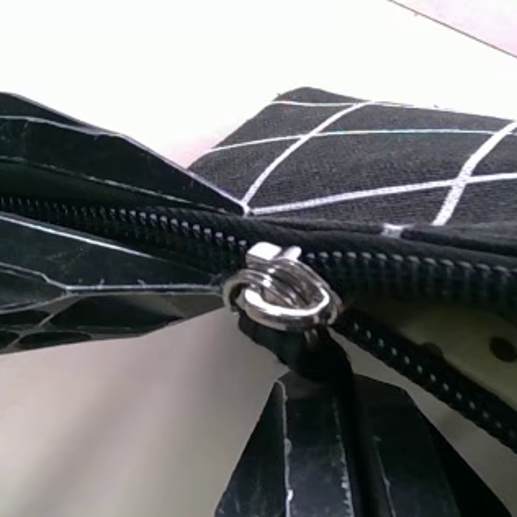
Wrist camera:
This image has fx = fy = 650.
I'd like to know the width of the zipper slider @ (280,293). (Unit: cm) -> 1.2 cm
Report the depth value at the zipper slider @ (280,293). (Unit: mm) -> 75 mm
